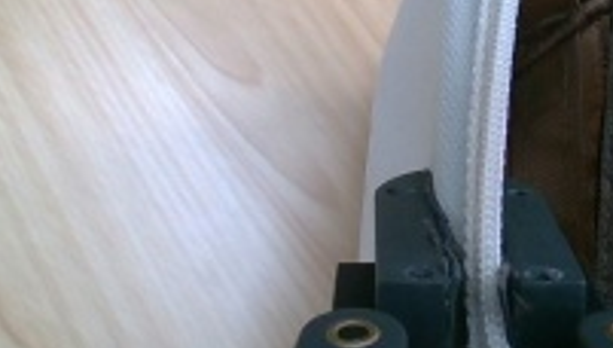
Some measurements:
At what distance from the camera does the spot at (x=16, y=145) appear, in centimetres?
About 20.3 cm.
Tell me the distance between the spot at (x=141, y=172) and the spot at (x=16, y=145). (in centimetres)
About 3.5 cm.
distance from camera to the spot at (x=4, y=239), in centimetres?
About 19.0 cm.
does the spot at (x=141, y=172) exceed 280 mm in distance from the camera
No.
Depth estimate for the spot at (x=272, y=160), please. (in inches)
About 8.5 in.
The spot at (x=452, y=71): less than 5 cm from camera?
No.
